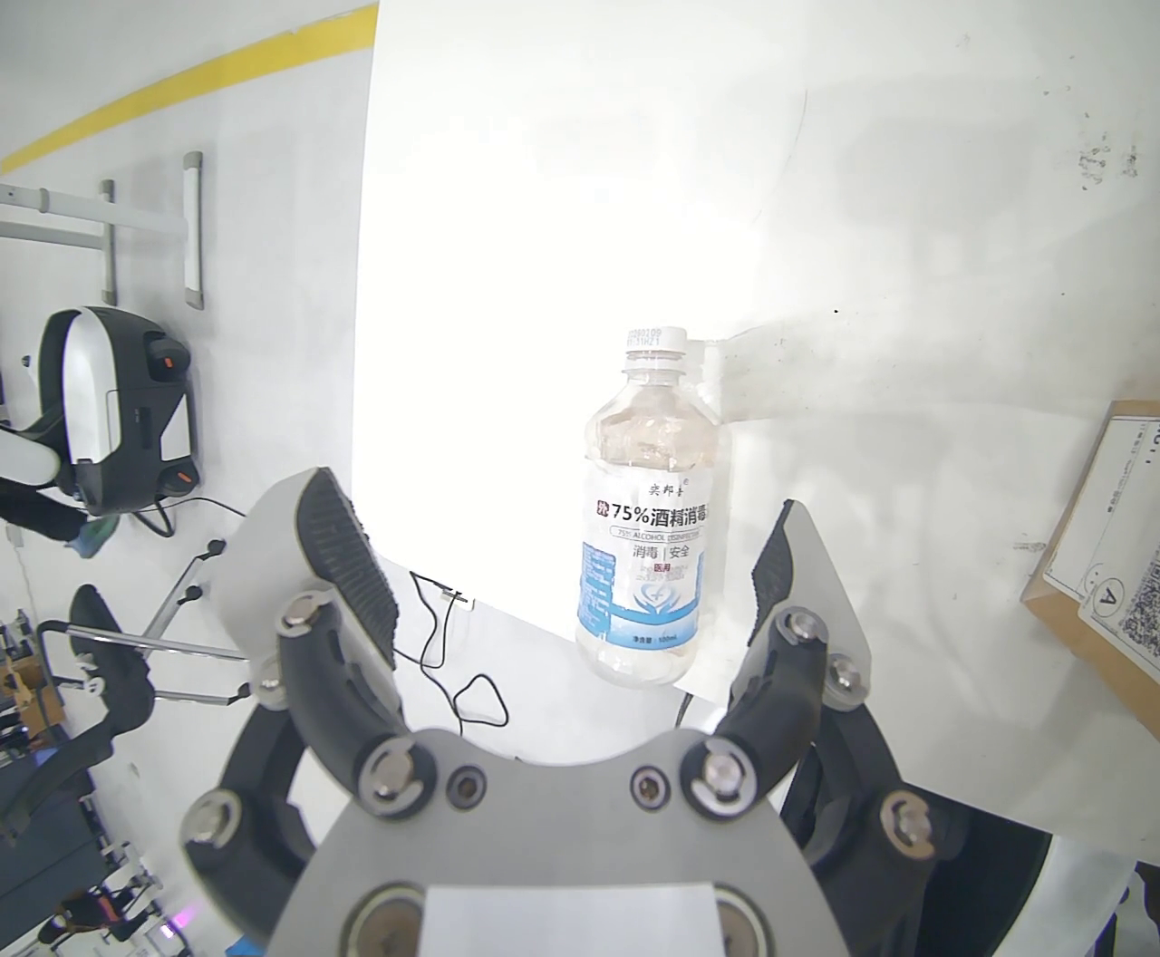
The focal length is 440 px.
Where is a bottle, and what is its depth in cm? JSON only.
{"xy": [646, 562], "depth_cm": 20.5}
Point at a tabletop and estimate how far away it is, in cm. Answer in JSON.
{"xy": [860, 272], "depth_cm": 19.5}
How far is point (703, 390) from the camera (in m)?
0.236
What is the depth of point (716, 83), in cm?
20.3
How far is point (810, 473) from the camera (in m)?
0.221
